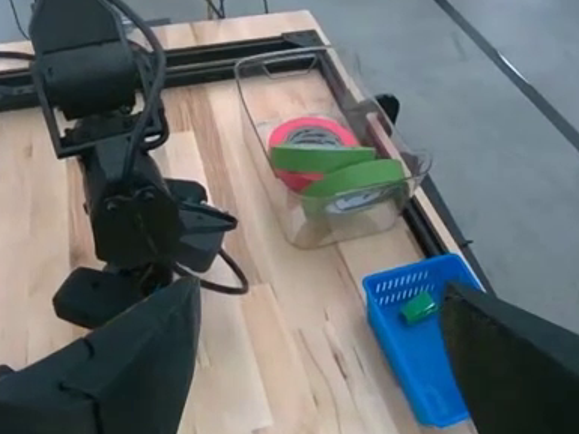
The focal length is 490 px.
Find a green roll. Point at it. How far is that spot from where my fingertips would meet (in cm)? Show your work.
Where the fingertips would meet: pixel (323, 298), depth ≈ 10.9 cm
Green roll: pixel (297, 158), depth ≈ 53.1 cm
Ahead = object depth - fingertip depth = 53.1 - 10.9 = 42.2 cm
Right of the fingertips ≈ 1.2 cm
Down from the fingertips ≈ -8.1 cm
Total distance = √(ahead² + right² + down²) = √(42.2² + 1.2² + (-8.1)²) = 43.0 cm
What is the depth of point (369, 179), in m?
0.50
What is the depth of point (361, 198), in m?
0.53
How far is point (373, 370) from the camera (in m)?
0.49
